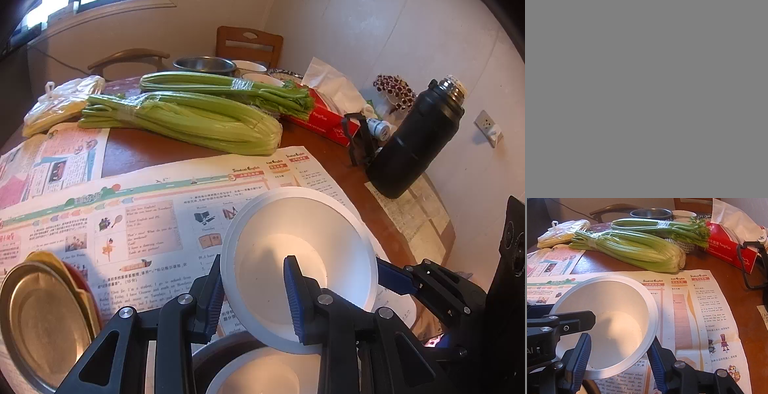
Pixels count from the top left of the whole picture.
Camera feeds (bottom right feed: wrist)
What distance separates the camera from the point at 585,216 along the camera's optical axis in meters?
1.15

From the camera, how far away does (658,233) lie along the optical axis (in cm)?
37.3

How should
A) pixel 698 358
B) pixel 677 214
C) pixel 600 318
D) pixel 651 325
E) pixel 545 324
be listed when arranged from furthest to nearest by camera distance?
pixel 677 214, pixel 698 358, pixel 600 318, pixel 651 325, pixel 545 324

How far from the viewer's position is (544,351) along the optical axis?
5.7 centimetres

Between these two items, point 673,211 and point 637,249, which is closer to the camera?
point 637,249

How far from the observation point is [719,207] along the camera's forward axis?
309 mm

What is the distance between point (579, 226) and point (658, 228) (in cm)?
35.7

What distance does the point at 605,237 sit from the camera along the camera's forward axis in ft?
1.21

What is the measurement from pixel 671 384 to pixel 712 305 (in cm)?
22.4

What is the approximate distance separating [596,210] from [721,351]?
136.6cm

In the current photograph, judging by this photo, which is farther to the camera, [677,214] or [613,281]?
[677,214]

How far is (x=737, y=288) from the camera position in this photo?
29.2 centimetres

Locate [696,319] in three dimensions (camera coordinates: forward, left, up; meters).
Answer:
(0.238, -0.085, -0.039)

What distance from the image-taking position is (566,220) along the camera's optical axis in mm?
1137

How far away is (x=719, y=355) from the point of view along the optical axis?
0.19 m

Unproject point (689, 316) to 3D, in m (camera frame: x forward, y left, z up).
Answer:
(0.245, -0.073, -0.034)

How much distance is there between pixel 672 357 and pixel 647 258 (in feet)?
0.84

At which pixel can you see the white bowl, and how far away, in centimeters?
(611, 303), 16.4 centimeters
